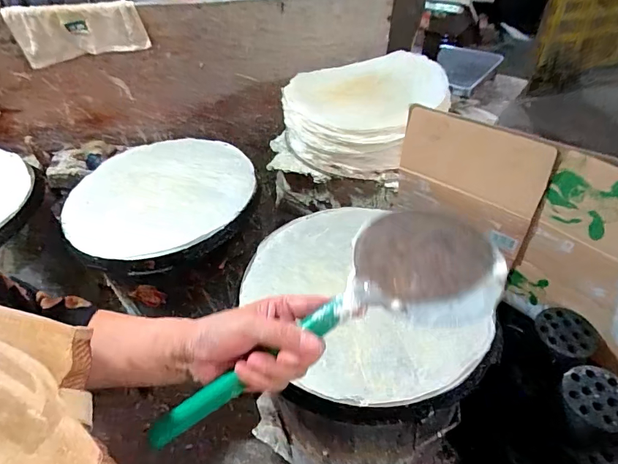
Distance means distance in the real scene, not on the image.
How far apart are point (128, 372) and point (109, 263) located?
402 millimetres

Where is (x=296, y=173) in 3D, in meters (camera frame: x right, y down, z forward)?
(-0.029, -0.137, 0.960)

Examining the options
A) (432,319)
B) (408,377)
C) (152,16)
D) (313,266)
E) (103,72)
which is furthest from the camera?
(103,72)

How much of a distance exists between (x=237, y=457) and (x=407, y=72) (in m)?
1.174

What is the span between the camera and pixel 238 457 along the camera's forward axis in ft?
3.818

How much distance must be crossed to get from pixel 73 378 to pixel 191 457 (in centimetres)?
101.3

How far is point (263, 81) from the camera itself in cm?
129.4

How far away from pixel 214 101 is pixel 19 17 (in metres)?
0.512

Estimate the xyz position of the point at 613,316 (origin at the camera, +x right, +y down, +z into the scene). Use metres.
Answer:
(0.498, 0.138, 0.666)

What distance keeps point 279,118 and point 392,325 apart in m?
0.917

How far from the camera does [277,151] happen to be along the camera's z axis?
1051 mm

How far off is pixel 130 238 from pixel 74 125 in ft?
2.389

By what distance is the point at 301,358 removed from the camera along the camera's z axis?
310 millimetres

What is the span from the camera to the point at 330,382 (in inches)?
19.69

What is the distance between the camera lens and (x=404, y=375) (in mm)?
508

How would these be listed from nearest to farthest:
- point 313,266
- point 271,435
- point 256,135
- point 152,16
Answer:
point 313,266, point 271,435, point 152,16, point 256,135

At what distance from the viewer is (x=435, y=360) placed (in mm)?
524

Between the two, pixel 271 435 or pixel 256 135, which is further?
pixel 256 135

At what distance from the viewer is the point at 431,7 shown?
4.659ft

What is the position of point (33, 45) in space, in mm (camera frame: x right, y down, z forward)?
(-693, -470, 1023)

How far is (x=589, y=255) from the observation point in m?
0.662

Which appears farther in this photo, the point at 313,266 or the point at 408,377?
the point at 313,266

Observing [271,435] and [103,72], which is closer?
[271,435]
